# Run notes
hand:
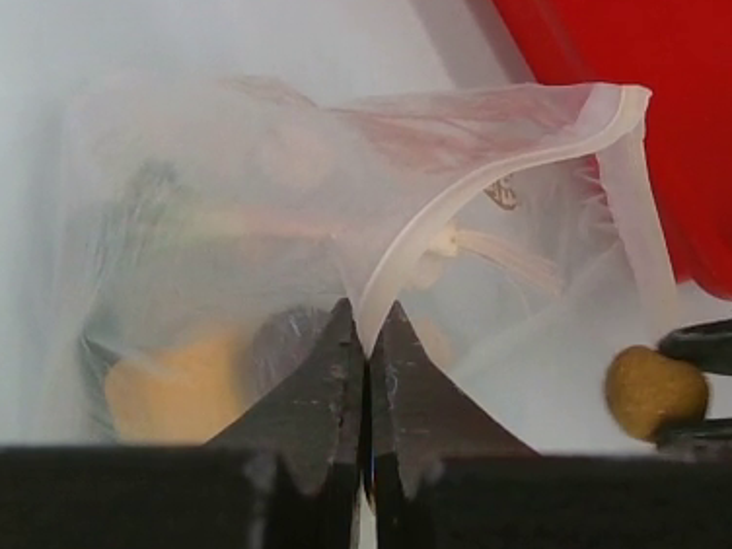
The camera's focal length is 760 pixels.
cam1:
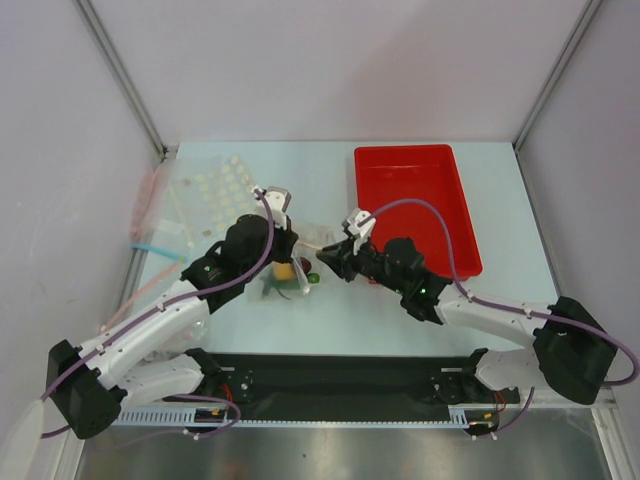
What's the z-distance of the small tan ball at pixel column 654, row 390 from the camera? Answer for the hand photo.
About 162 mm.

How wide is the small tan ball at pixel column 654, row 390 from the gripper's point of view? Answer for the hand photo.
About 22 mm.

